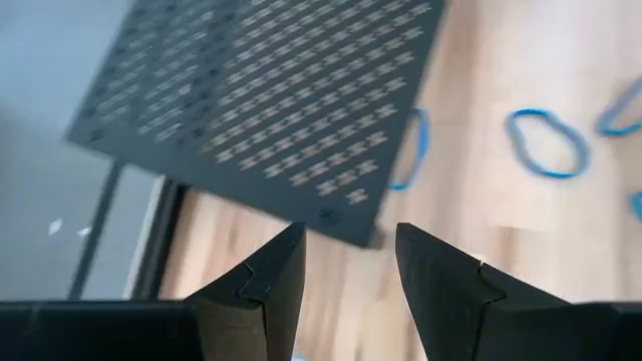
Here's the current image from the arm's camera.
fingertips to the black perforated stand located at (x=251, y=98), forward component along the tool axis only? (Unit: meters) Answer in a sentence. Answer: The remaining forward travel before the fingers are even with the black perforated stand located at (x=251, y=98) is 0.101 m.
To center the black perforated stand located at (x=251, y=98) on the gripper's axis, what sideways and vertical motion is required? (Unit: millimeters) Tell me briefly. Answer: Move 53 mm left and 37 mm up.
